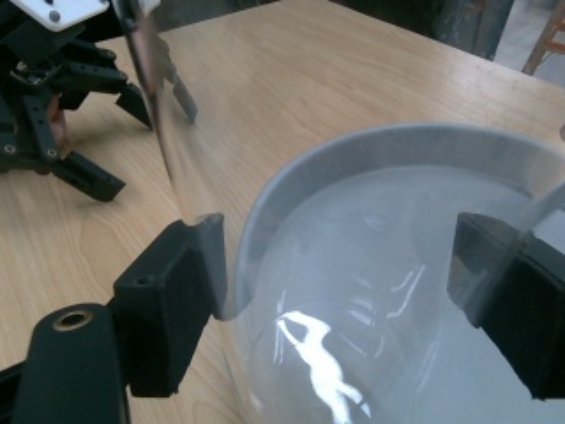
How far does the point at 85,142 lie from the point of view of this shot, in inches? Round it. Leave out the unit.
13

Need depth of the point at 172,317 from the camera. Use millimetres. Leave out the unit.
74

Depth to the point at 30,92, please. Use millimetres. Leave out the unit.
261

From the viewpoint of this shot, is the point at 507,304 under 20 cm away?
Yes.

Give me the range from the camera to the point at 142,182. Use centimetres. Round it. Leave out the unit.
30

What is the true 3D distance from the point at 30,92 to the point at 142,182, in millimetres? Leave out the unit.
89

